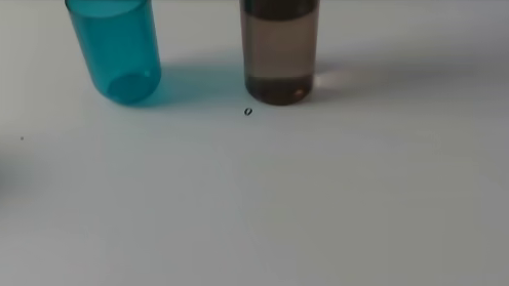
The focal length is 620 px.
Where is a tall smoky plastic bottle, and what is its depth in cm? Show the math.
Pixel: (279, 38)
Opposite edges: (241, 25), (317, 25)
Apparent size = 317 - 241 = 76 px
Physical size: about 5.9 cm
Depth = focal length * physical size / apparent size = 620 * 5.9 / 76 = 48.1 cm
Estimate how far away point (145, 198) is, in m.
0.477
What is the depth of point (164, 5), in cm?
64.4
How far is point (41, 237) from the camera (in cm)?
45.9
